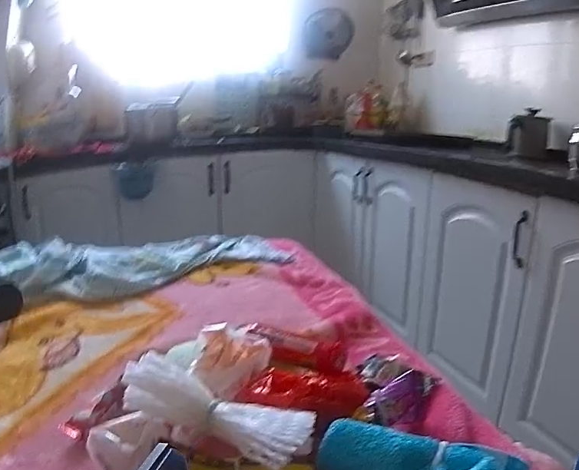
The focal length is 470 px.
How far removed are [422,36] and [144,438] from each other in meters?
2.317

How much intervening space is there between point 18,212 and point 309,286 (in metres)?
1.489

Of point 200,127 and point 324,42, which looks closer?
point 200,127

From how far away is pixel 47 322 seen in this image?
0.597 metres

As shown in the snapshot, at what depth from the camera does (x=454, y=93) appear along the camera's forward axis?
1959 mm

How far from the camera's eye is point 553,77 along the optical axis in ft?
4.652

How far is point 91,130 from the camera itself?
2.160 meters

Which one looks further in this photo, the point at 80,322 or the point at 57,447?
the point at 80,322

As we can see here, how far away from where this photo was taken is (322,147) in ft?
6.388

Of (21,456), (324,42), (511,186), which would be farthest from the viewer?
(324,42)

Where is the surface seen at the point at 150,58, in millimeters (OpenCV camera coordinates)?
(-722, -896, 2193)

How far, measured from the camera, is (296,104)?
243.1 cm

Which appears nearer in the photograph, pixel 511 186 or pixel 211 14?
pixel 511 186

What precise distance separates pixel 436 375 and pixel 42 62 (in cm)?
233.9

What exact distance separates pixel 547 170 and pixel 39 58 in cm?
225.1

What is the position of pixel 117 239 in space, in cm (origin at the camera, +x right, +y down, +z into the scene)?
(-69.3, -0.5, 180.6)

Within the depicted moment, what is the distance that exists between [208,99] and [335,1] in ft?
2.956

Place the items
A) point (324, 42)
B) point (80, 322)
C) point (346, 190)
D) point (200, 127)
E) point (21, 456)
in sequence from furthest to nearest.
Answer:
point (324, 42) > point (200, 127) > point (346, 190) > point (80, 322) > point (21, 456)

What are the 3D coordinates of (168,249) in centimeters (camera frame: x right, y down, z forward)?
(-22.3, 2.2, 84.8)

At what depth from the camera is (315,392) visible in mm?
347

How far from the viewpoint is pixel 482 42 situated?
5.774 feet

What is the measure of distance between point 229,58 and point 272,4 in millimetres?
387

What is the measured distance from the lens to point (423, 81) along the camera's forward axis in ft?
7.209
